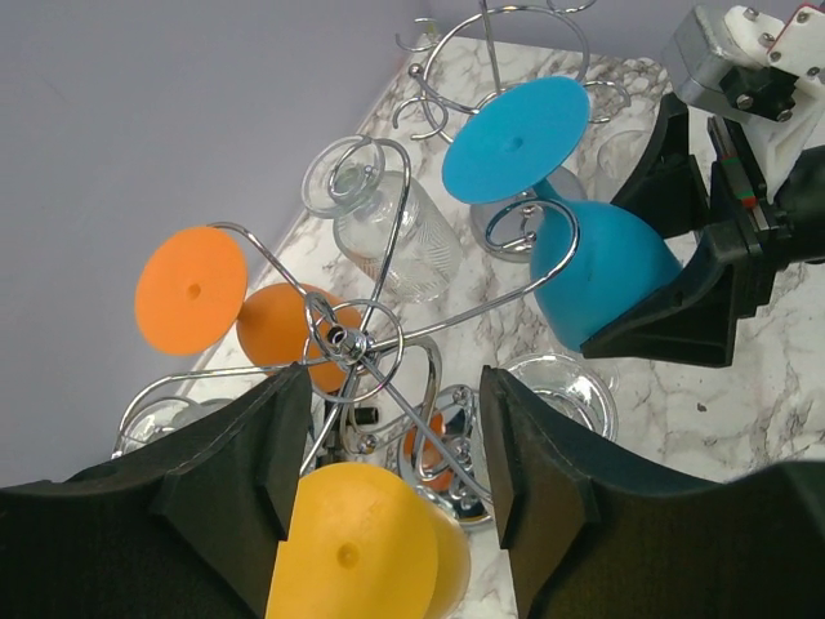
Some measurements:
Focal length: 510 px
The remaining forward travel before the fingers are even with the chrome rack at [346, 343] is 67 millimetres.
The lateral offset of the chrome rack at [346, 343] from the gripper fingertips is 28 millimetres left.
